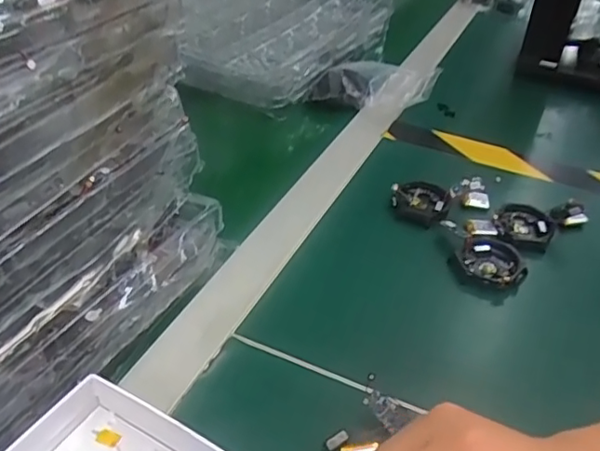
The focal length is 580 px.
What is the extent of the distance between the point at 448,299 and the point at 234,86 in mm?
318

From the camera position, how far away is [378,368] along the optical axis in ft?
1.84

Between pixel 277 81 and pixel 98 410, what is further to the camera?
pixel 277 81

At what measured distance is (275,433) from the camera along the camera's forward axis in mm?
328

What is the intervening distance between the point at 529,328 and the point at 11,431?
39.9 cm

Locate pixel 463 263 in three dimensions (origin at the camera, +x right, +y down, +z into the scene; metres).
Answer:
(0.126, 0.029, 0.441)

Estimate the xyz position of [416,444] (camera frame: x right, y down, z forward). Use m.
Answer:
(0.041, 0.077, 0.201)

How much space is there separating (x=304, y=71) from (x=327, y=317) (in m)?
0.27

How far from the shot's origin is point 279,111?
62.0cm

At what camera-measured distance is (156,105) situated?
0.36m

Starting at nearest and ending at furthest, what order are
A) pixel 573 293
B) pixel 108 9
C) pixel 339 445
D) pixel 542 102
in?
pixel 108 9
pixel 339 445
pixel 573 293
pixel 542 102

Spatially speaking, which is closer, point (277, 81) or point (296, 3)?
point (277, 81)

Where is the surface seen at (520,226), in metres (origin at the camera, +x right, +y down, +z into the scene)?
(0.187, 0.001, 0.482)

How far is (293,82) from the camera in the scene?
620 mm

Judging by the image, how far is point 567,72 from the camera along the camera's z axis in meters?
0.71

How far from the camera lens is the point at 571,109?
0.67 metres

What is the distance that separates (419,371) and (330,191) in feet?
0.63

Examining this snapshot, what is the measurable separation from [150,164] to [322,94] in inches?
12.42

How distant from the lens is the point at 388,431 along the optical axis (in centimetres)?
32.5

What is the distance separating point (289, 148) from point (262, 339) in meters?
0.21

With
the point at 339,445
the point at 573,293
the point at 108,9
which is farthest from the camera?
the point at 573,293

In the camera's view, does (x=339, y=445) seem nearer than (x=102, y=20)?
No

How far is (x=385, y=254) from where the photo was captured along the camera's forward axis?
0.51 meters
